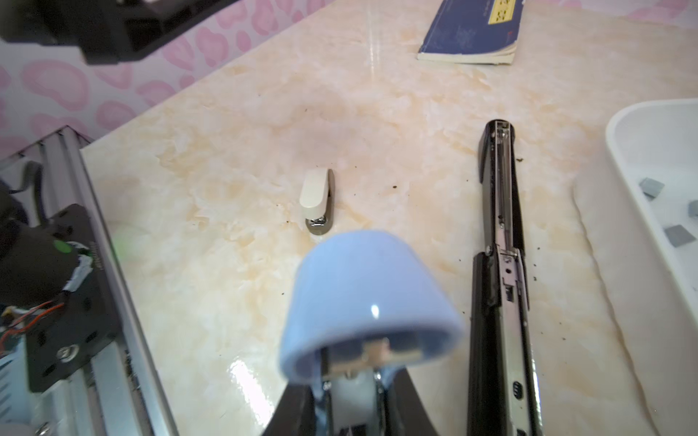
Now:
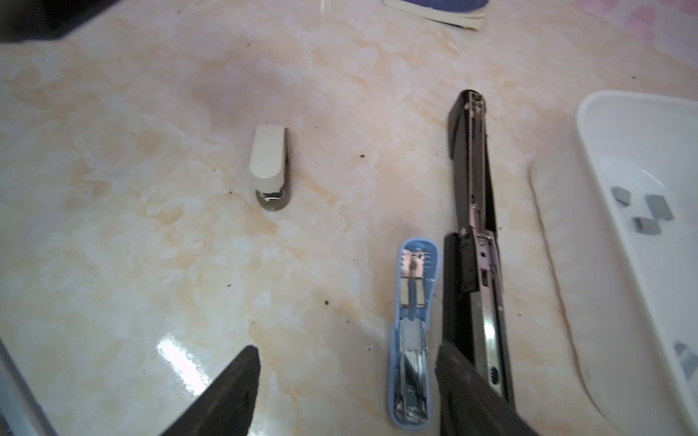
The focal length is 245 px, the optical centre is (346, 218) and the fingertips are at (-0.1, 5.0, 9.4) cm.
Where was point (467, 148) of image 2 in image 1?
[493, 172]
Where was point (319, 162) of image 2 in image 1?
[357, 194]
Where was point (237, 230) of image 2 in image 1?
[291, 250]
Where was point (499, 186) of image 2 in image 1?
[537, 206]
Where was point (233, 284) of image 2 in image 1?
[285, 293]
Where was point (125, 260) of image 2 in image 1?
[214, 272]
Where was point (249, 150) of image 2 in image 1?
[301, 187]
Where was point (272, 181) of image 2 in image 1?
[316, 210]
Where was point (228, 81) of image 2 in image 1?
[290, 138]
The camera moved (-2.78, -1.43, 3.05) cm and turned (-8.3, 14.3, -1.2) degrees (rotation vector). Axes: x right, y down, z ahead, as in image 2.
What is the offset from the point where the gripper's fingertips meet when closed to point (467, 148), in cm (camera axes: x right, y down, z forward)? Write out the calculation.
Match in image 1: (493, 172)
Lens distortion: small
Corrected for the turn = (493, 172) rotated by (8.3, -14.3, 1.2) degrees = (424, 143)
Shift in x = 424 - 467 = -43 px
Pixels from centre = 424 - 346 = 78 px
Depth = (focal length * move right - pixels from centre * move ahead) / shift = (245 * (-2.78) - 78 * 3.05) / (-43) = (-681.1 - 237.9) / (-43) = -919 / (-43) = 21.4 cm
Right of the camera ≈ 10.6 cm
Down from the camera ≈ -5.7 cm
From the fingertips = (right, down, depth) - fingertips = (10.6, -5.7, 21.4) - (-0.1, 5.0, 9.4) = (10.7, -10.7, 12.0) cm
Would the fingertips close on that exact spot? no
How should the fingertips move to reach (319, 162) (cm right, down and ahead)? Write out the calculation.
Match in image 1: (357, 194)
Lens distortion: small
Corrected for the turn = (357, 194) rotated by (8.3, -14.3, 1.2) degrees = (295, 156)
Shift in x = 295 - 319 = -24 px
Pixels from centre = 295 - 346 = -51 px
Depth = (focal length * move right - pixels from centre * move ahead) / shift = (245 * (-2.78) - (-51) * 3.05) / (-24) = (-681.1 - (-155.55)) / (-24) = -525.55 / (-24) = 21.9 cm
Right of the camera ≈ -2.5 cm
Down from the camera ≈ -4.7 cm
From the fingertips = (right, down, depth) - fingertips = (-2.5, -4.7, 21.9) - (-0.1, 5.0, 9.4) = (-2.4, -9.7, 12.5) cm
Would the fingertips close on that exact spot? no
